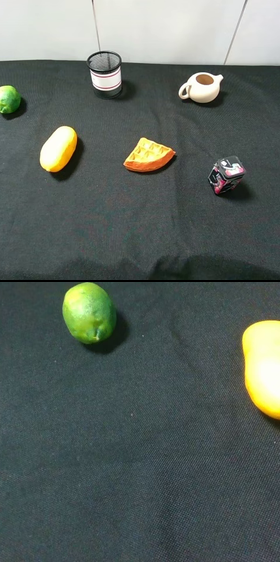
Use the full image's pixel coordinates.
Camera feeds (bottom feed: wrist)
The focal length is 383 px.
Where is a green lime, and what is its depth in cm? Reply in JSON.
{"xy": [88, 312], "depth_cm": 34.9}
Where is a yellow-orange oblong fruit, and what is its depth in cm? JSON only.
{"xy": [279, 369], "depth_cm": 28.0}
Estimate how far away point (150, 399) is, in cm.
33.4
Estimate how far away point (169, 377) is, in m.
0.340
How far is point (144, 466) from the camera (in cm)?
30.7
